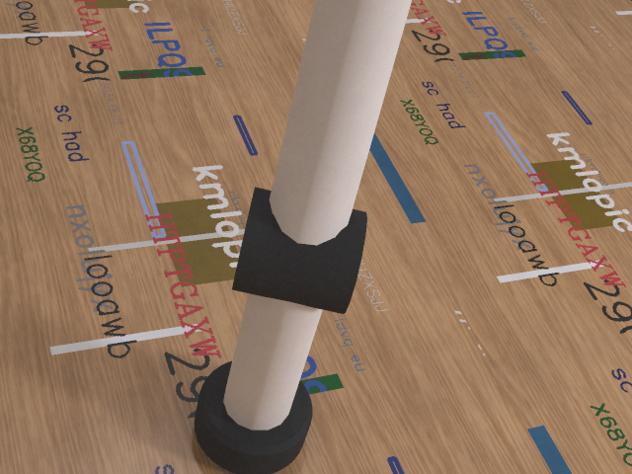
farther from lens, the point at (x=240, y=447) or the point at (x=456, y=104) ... the point at (x=456, y=104)
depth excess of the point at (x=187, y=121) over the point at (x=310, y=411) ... 23.7 cm
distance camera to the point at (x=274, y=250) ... 52.3 cm
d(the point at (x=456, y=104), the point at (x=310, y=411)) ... 45.8 cm
